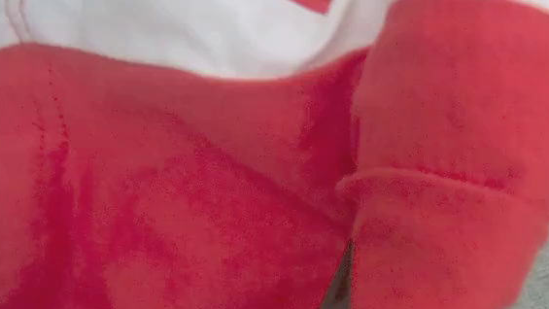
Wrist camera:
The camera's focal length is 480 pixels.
What is the depth value of the spot at pixel 142,205? 151 mm, roughly.
What is the depth value of the spot at pixel 101,122? 157 mm, roughly.
What is the depth value of the spot at pixel 178,146? 154 mm, roughly.
What is the depth value of the spot at pixel 105,218? 151 mm, roughly.
